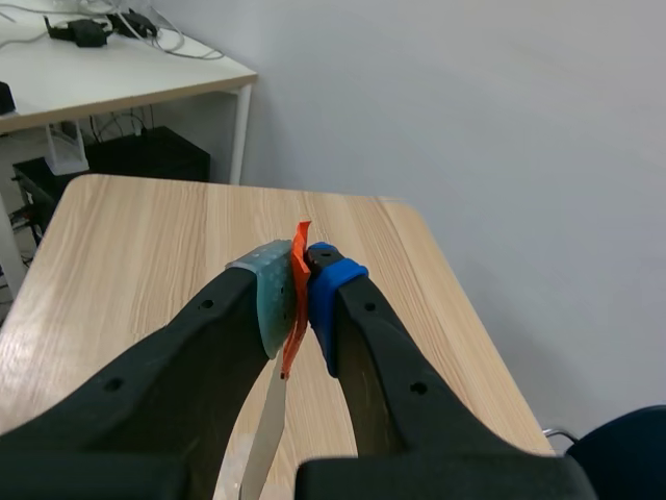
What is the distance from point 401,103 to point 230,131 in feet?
1.732

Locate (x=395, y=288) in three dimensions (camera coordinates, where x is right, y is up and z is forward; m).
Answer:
(0.084, -0.060, 0.611)

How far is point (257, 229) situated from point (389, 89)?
50.9 centimetres

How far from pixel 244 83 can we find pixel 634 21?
0.837 m

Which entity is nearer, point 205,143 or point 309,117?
point 309,117

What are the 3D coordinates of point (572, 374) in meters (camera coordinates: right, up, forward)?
(0.568, -0.308, 0.981)

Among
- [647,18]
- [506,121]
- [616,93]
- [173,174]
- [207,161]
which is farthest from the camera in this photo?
[207,161]

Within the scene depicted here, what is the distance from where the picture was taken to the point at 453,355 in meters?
0.544

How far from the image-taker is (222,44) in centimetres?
113.1

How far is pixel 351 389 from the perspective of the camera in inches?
3.54

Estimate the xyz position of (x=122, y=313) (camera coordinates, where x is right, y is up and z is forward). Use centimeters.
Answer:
(-24.9, -7.4, 46.2)

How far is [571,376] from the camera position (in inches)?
38.76

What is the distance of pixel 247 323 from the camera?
0.095 meters

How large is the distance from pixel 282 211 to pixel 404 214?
0.758 feet

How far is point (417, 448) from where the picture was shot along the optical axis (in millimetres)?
54

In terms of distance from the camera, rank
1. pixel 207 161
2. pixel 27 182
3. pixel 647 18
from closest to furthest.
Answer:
pixel 647 18 < pixel 27 182 < pixel 207 161

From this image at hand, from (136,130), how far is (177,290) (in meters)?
0.887

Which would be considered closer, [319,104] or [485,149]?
[485,149]

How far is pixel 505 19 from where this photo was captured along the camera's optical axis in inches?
29.44

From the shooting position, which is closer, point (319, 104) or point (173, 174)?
point (319, 104)

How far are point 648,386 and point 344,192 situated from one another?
2.786ft

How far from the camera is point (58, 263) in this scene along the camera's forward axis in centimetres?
48.8

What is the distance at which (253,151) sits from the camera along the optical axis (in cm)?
124.4
